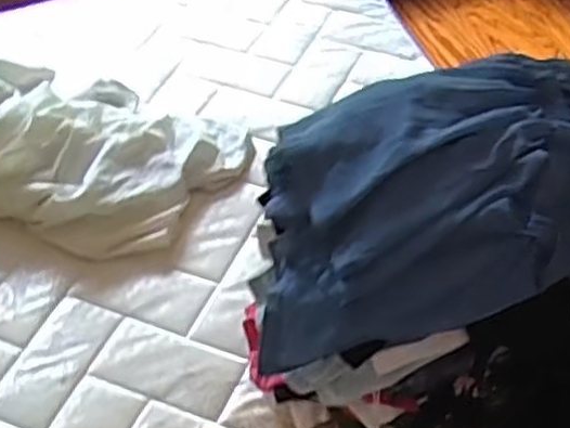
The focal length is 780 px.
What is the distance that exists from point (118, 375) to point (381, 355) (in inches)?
18.31

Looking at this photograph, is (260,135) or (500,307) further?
(260,135)

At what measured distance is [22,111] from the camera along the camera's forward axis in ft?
4.292

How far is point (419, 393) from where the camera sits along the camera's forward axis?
0.879 metres

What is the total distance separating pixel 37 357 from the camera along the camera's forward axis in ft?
3.671

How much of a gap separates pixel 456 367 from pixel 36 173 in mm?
726

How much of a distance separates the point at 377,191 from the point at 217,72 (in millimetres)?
848

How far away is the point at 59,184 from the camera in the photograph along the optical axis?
1235 millimetres

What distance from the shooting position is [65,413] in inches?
41.99

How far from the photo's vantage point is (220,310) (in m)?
1.155

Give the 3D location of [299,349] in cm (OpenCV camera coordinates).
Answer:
(1.6, 14.1, 80.0)

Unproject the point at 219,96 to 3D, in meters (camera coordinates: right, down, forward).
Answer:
(-0.122, -0.223, 1.519)

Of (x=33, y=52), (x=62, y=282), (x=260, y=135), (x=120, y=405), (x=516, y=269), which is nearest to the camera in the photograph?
(x=516, y=269)

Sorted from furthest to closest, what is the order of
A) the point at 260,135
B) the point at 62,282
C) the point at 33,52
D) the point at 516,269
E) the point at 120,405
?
the point at 33,52, the point at 260,135, the point at 62,282, the point at 120,405, the point at 516,269

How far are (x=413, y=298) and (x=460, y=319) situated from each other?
5.2cm

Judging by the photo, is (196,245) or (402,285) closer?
(402,285)

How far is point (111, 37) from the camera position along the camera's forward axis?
1.569 m

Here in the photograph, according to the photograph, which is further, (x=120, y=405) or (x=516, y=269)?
(x=120, y=405)

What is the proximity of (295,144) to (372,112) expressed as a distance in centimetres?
9.0

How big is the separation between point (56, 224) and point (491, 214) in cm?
74.1

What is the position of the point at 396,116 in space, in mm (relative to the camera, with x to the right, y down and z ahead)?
(117, -101, 807)

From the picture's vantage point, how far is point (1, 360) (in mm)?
1126

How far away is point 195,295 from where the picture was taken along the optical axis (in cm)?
119.6
